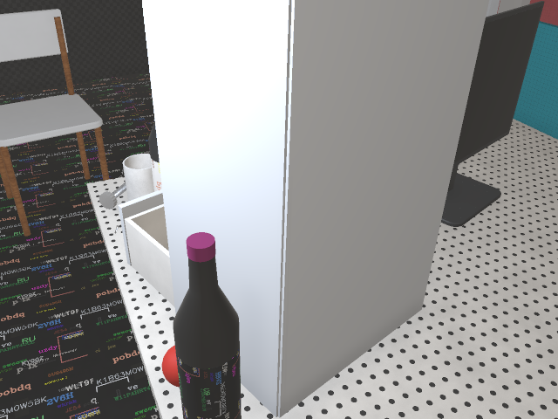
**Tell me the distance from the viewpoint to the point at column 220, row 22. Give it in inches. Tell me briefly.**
About 20.5 inches from the camera.

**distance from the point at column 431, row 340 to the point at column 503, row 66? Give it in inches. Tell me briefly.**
25.8 inches

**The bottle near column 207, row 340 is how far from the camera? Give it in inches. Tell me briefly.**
Roughly 23.0 inches from the viewpoint.

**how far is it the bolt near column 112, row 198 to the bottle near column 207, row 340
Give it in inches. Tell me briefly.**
Roughly 25.7 inches.

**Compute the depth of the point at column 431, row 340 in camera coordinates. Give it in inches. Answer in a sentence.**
The point at column 431, row 340 sits about 33.6 inches away.

